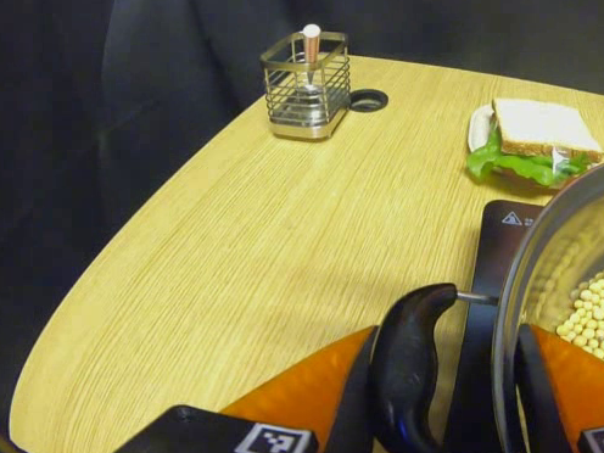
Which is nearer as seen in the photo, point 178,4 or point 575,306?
point 575,306

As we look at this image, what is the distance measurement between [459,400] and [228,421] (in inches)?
5.25

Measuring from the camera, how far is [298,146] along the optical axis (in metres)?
0.413

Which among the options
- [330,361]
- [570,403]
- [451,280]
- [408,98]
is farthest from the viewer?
[408,98]

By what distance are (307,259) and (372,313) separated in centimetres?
7.1

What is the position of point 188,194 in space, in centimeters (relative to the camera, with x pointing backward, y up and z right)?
(-37.9, 3.1, -11.6)

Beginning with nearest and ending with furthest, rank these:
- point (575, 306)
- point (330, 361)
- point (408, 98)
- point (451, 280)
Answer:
point (330, 361)
point (575, 306)
point (451, 280)
point (408, 98)

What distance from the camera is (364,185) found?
35.8 cm

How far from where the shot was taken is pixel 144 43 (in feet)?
1.750

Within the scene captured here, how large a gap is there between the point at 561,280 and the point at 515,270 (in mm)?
64

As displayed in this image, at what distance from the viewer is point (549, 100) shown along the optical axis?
0.430m

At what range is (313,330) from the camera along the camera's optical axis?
263 millimetres

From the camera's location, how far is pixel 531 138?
305 millimetres

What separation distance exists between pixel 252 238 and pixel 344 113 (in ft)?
0.694

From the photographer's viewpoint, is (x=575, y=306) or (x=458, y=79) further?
(x=458, y=79)

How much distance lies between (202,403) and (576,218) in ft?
0.844

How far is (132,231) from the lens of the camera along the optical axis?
351 mm

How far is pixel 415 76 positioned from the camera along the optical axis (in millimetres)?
515

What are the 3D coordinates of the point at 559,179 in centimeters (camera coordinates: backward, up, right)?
(-28.7, 4.2, 22.6)

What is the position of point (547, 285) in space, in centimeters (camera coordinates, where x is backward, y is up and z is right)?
(-15.4, -3.6, 11.0)

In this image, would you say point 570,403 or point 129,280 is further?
point 129,280

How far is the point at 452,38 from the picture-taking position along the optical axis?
52.0cm

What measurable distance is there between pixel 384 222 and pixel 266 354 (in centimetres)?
15.8
